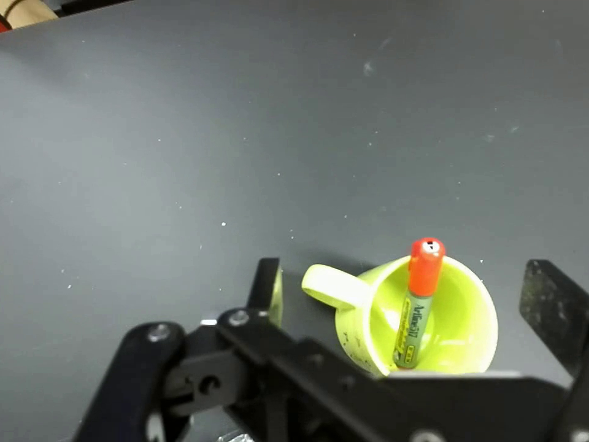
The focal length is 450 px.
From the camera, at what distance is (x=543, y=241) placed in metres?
0.394

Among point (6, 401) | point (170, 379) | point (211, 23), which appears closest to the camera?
point (170, 379)

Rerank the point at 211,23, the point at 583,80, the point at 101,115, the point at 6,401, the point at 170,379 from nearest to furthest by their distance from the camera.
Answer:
the point at 170,379, the point at 6,401, the point at 101,115, the point at 211,23, the point at 583,80

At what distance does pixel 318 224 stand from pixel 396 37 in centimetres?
19.5

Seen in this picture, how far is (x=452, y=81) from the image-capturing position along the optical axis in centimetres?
41.5

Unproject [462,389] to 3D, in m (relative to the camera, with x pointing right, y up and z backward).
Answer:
(0.035, -0.035, -0.091)

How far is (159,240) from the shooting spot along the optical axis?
0.358 metres

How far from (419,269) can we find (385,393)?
194 mm

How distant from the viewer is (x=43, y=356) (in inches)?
13.11

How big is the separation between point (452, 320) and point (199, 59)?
0.294 m

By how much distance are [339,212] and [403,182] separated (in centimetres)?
6.5

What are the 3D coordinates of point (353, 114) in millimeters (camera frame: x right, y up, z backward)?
(52, 95, -398)

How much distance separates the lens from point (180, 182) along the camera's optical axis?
1.209 ft

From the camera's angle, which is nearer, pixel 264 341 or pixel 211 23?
pixel 264 341

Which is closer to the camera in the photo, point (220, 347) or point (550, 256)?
point (220, 347)

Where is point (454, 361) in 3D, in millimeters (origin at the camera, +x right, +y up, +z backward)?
(110, -96, -301)

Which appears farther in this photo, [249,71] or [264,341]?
[249,71]

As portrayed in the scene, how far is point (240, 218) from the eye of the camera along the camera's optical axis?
0.368 m

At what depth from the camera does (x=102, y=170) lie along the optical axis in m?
0.364

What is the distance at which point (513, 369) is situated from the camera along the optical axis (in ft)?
1.207

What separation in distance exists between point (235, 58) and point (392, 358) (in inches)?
11.14

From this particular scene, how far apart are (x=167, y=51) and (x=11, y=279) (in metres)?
0.217

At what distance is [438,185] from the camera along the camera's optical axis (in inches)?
15.48
